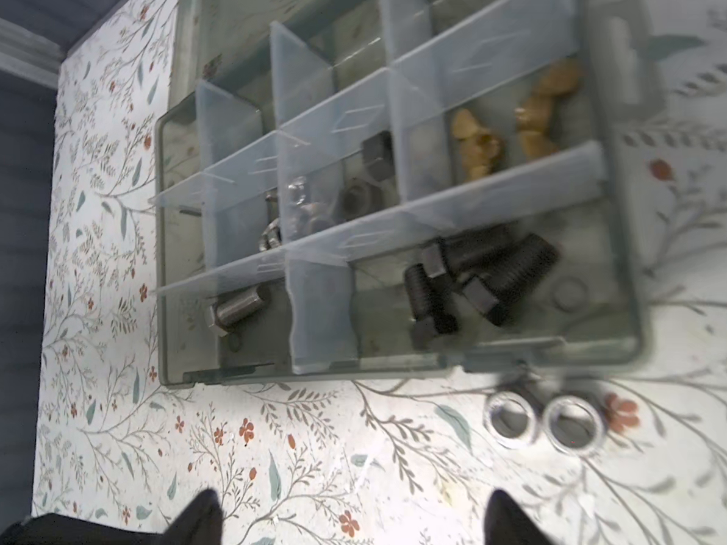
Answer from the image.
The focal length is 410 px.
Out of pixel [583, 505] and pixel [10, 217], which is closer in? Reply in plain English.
Pixel [583, 505] is closest.

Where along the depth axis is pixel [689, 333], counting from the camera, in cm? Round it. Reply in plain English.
About 16 cm from the camera.

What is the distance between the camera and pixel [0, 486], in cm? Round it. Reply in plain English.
Approximately 59 cm.

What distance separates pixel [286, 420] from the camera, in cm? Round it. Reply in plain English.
29 cm or so.

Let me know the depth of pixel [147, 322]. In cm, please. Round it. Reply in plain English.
The camera is 41 cm from pixel [147, 322].

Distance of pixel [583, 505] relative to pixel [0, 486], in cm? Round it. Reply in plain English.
They're about 79 cm apart.

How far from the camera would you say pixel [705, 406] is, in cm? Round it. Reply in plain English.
Around 16 cm.

